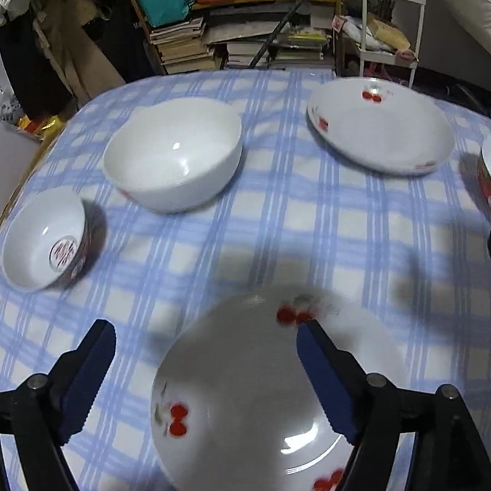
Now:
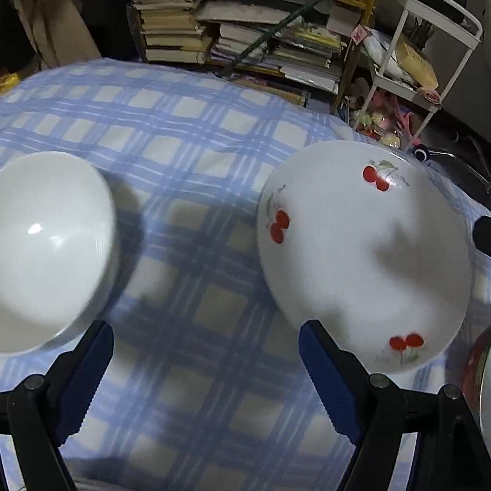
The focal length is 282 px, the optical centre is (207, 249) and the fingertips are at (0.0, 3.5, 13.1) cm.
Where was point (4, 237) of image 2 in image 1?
[143, 160]
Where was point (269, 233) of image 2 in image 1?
[318, 126]
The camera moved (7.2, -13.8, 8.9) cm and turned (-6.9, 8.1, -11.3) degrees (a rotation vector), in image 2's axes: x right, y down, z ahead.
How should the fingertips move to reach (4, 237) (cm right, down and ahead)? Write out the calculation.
Match in image 1: (143, 160)
Lens distortion: significant, but it mostly cancels in the depth
Corrected for the turn = (143, 160) rotated by (6.9, -8.1, 11.3) degrees = (120, 100)
Shift in y = 100 − 237 = -137 px
Pixels from centre = 100 − 249 = -149 px
Depth = (focal length × move down − pixels from centre × move ahead) / shift = (282 × (-13.8) − (-149) × 8.9) / (-137) = (-3891.6 − (-1326.1)) / (-137) = -2565.5 / (-137) = 18.7 cm
Right of the camera ≈ -16.6 cm
Down from the camera ≈ -0.9 cm
From the fingertips = (right, down, depth) − fingertips = (-16.6, -0.9, 18.7) − (0.0, 3.5, 13.1) = (-16.6, -4.4, 5.6) cm
Between the fingers? no
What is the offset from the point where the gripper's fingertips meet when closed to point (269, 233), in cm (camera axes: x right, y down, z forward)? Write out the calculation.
Match in image 1: (318, 126)
Lens distortion: too large to triangulate
Depth by eye ≈ 18.7 cm
Right of the camera = (x − centre x) × depth / focal length = (269 − 207) × 18.7 / 282 = 4.1 cm
Down from the camera = (y − centre y) × depth / focal length = (233 − 249) × 18.7 / 282 = -1.1 cm
From the fingertips = (right, down, depth) − fingertips = (4.1, -1.1, 18.7) − (0.0, 3.5, 13.1) = (4.1, -4.6, 5.6) cm
Between the fingers? no
